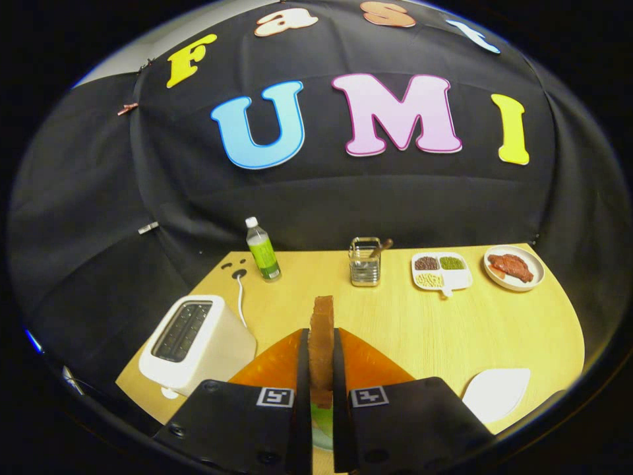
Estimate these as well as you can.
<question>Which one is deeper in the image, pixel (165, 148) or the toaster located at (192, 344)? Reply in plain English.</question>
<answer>From the camera's viewpoint, the farther of the toaster located at (192, 344) and pixel (165, 148) is pixel (165, 148).</answer>
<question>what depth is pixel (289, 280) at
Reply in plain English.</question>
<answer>The distance between the lens and pixel (289, 280) is 613 millimetres.</answer>
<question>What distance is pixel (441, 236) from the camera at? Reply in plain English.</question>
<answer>The camera is separated from pixel (441, 236) by 644 millimetres.</answer>
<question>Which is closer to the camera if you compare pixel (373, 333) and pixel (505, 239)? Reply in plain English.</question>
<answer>Between pixel (373, 333) and pixel (505, 239), the one more in the foreground is pixel (373, 333).</answer>
